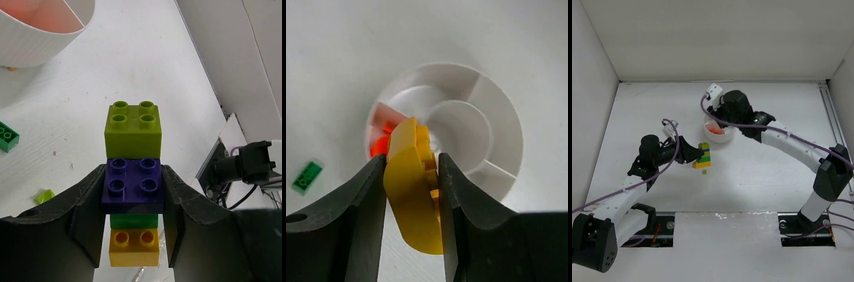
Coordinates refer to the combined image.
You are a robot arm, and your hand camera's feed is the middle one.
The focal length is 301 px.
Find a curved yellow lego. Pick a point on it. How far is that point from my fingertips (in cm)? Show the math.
Where the fingertips would meet: at (413, 160), depth ≈ 14.9 cm
Curved yellow lego: at (415, 202), depth ≈ 13.2 cm
Ahead = object depth − fingertip depth = 13.2 − 14.9 = -1.7 cm
Right of the fingertips ≈ 0.2 cm
Down from the fingertips ≈ 1.7 cm
Distance = √(ahead² + right² + down²) = √((-1.7)² + 0.2² + 1.7²) = 2.4 cm
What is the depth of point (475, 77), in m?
0.295
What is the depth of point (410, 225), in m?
0.138
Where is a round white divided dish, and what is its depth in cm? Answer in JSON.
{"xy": [506, 134], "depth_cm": 30.0}
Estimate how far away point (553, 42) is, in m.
0.425
